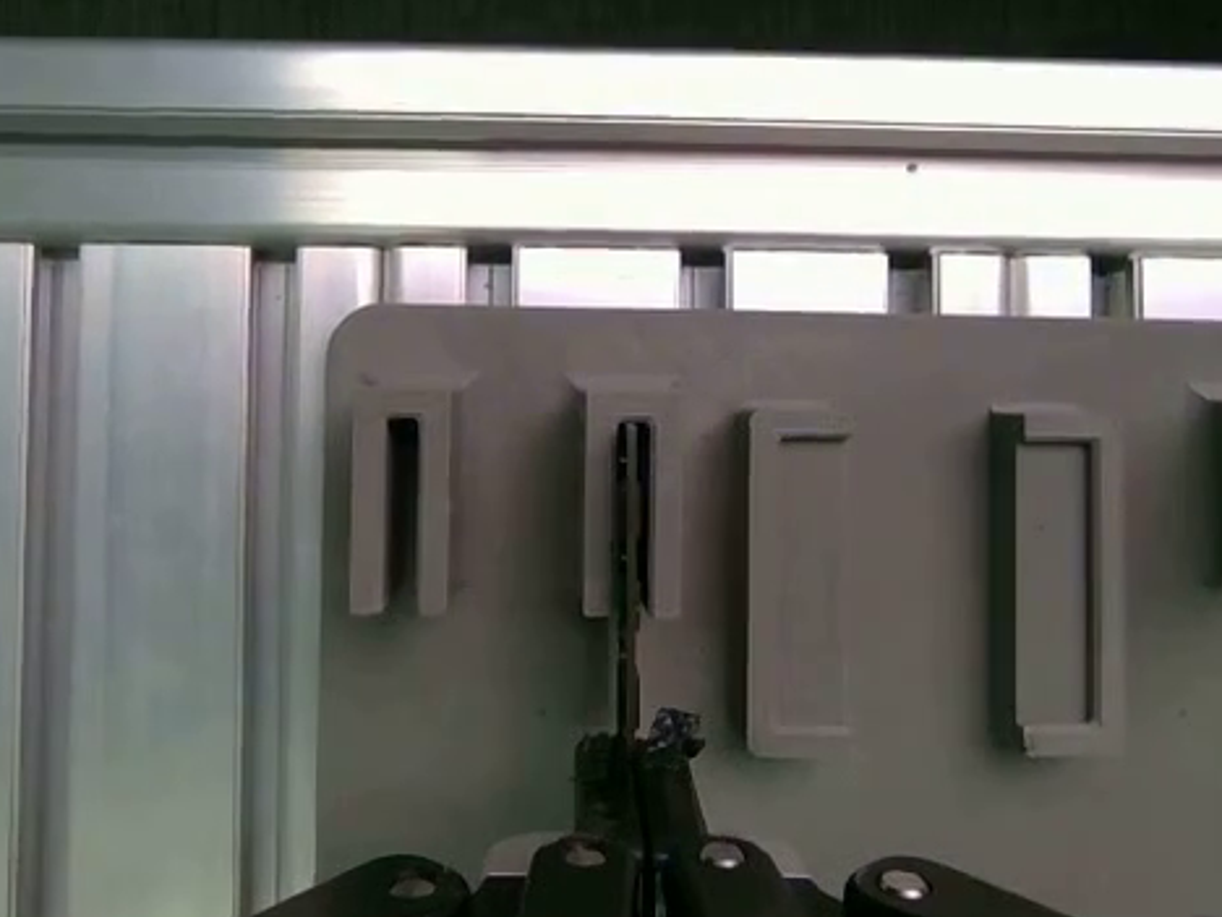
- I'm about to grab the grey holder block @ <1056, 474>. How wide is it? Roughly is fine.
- 2 cm
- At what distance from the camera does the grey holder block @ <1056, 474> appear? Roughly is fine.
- 18 cm
